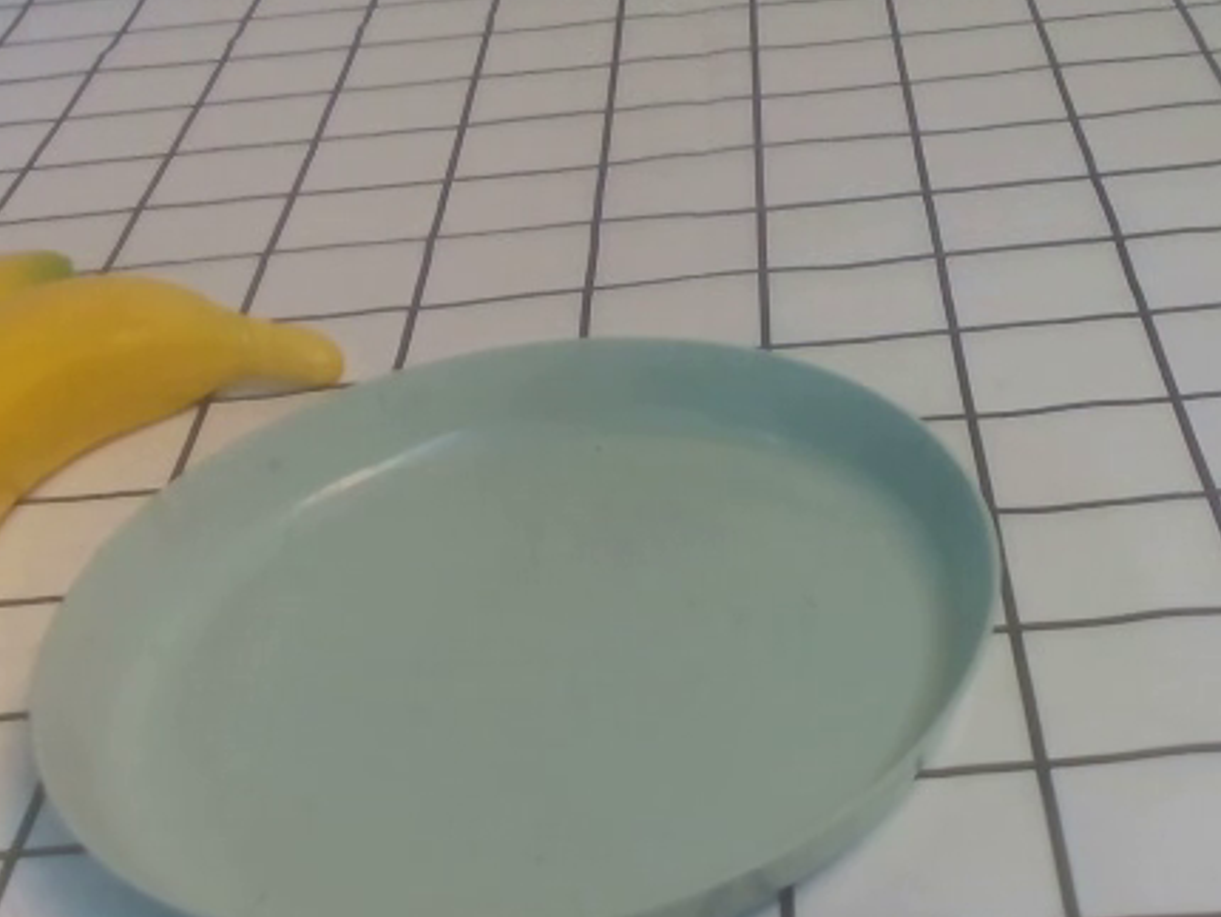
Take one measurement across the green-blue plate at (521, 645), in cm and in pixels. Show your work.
Actual size ≈ 18.6 cm
Edge pixels: (31, 731), (995, 593)
Size in pixels = √((995 - 31)² + (731 - 593)²) = 974 px
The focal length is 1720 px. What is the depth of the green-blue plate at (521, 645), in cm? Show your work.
Depth = focal length · actual size / size in pixels = 1720 · 18.6 / 974 = 32.8 cm
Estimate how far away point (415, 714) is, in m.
0.347
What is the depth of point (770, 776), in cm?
32.4
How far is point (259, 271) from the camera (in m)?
0.498
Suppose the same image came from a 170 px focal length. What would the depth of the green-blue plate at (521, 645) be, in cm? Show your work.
Depth = focal length · actual size / size in pixels = 170 · 18.6 / 974 = 3.2 cm
